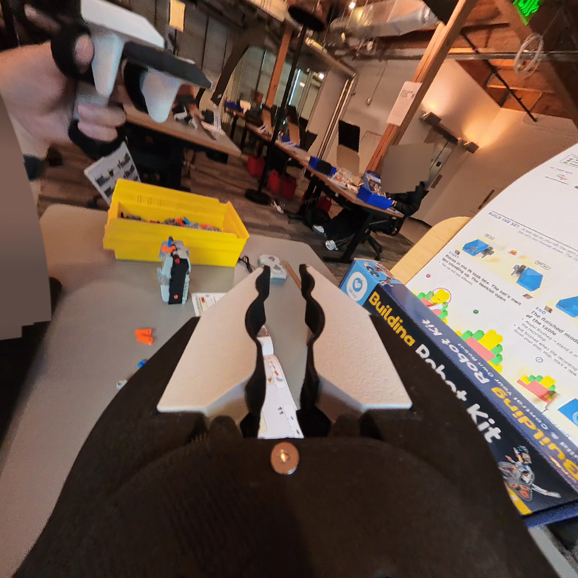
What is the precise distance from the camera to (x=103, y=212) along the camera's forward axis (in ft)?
2.080

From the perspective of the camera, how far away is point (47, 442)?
0.859 feet

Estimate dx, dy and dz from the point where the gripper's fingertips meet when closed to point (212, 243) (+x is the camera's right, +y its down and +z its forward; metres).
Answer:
(-0.179, -0.095, 0.421)

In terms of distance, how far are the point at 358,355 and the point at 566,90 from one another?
20.586 feet

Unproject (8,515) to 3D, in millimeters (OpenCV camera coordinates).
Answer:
(-250, 202, 216)

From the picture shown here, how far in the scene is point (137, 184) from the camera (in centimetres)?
60.9

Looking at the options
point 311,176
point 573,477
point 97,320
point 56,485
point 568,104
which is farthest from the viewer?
point 568,104

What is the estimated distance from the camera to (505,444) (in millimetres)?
215

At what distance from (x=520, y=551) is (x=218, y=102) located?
2.265 metres

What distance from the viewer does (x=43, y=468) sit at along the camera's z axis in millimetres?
246

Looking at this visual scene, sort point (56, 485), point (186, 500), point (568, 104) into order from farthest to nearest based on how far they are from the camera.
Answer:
point (568, 104) > point (56, 485) > point (186, 500)

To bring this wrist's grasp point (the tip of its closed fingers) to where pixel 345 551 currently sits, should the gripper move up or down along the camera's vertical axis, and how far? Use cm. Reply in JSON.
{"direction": "down", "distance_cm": 5.5}

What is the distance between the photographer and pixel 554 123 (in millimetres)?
4916

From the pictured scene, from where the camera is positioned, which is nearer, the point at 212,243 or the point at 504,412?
the point at 504,412

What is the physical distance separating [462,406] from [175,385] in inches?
3.09

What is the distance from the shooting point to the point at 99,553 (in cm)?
3.9

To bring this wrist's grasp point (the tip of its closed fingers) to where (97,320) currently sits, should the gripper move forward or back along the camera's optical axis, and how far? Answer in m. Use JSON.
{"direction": "forward", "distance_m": 0.240}

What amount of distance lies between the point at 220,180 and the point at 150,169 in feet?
6.511

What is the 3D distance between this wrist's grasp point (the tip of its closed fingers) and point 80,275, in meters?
0.489

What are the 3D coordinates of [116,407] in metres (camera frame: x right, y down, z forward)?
(-0.045, 0.031, 0.064)

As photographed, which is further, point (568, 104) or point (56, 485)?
point (568, 104)

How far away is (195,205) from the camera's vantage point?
2.287 ft

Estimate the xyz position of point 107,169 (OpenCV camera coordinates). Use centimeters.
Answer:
(-96.3, -63.4, 128.8)

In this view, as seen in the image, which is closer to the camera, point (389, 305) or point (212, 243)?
point (389, 305)

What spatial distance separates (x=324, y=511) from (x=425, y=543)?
16 mm

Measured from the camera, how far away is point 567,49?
3.200m

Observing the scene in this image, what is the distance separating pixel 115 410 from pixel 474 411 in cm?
29.9
